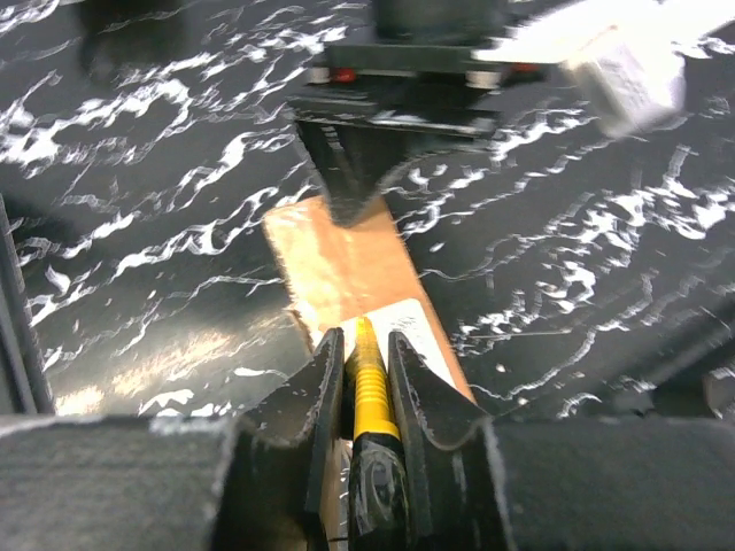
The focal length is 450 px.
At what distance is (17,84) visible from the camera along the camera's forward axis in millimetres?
370

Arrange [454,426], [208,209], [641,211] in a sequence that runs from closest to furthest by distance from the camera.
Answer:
[454,426]
[208,209]
[641,211]

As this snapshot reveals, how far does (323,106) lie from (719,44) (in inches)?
18.30

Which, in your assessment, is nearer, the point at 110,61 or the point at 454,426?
the point at 454,426

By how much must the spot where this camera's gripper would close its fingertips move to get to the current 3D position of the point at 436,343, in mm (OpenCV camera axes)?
(38, 16, 105)

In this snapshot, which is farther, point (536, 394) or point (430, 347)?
point (536, 394)

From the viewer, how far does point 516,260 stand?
1.160ft

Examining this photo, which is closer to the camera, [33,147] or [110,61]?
[33,147]

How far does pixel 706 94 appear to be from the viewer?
1.380ft

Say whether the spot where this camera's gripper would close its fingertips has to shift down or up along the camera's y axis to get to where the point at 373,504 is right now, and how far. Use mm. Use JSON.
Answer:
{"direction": "down", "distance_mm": 19}

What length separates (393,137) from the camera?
20.6 cm

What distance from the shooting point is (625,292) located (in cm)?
35.2

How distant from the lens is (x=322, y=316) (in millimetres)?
253

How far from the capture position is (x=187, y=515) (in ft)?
0.098

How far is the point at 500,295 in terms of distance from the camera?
0.343 m

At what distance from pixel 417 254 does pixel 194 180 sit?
0.185 meters

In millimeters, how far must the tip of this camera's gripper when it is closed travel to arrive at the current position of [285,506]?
96

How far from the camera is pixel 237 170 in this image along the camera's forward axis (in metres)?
0.360

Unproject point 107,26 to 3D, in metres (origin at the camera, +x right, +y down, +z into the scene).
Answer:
(-0.235, -0.225, 0.394)

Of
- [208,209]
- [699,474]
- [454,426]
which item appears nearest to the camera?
[699,474]

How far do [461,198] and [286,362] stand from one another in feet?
0.620

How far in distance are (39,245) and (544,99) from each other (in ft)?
1.419

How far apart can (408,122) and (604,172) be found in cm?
27.4

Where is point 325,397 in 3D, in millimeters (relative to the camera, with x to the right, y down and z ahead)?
(-9, 23, 88)

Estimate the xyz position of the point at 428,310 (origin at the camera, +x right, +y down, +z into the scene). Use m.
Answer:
(0.033, 0.017, 0.260)

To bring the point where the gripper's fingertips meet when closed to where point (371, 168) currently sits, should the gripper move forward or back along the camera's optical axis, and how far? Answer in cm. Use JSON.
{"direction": "forward", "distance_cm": 7.6}

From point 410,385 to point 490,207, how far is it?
0.297 m
